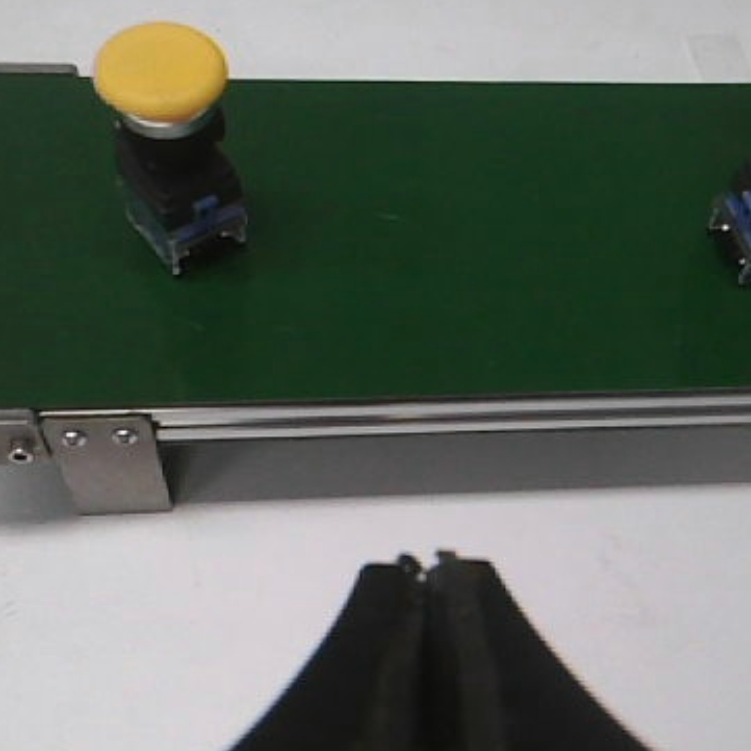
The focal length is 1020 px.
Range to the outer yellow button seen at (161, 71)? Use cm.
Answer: I'd say 29.4 cm.
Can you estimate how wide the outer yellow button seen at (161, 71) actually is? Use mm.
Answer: Roughly 37 mm.
